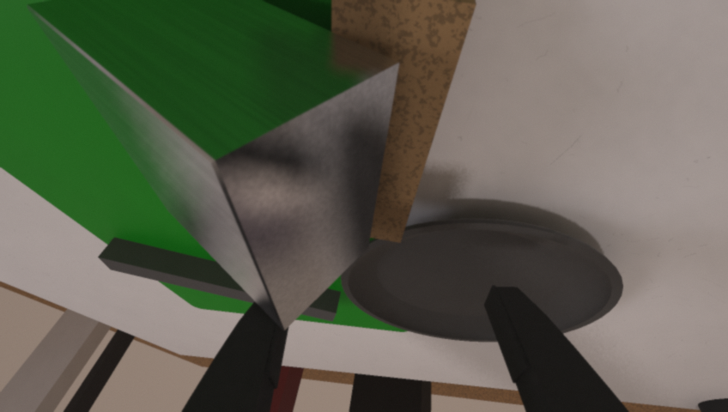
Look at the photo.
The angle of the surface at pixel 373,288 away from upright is 64 degrees.
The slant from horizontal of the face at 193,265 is 90 degrees.
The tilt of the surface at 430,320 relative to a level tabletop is 30 degrees.
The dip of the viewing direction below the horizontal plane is 39 degrees.
